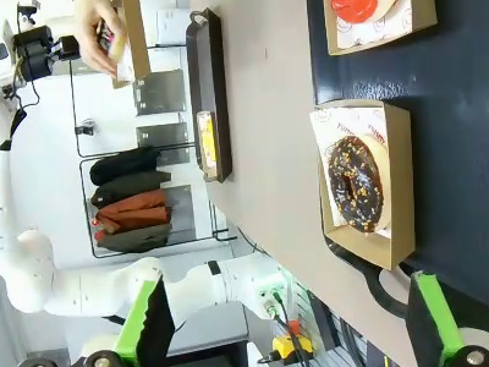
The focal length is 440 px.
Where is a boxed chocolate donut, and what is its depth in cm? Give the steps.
Position in the image: (363, 135)
Edge pixels: (359, 101), (366, 260)
Size in pixels = √((366 - 359)² + (260 - 101)²) = 159 px
Actual size ≈ 15.0 cm
Depth = focal length × actual size / size in pixels = 440 × 15.0 / 159 = 41.5 cm
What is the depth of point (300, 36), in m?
0.565
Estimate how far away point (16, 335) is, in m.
3.787
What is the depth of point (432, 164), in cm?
35.2
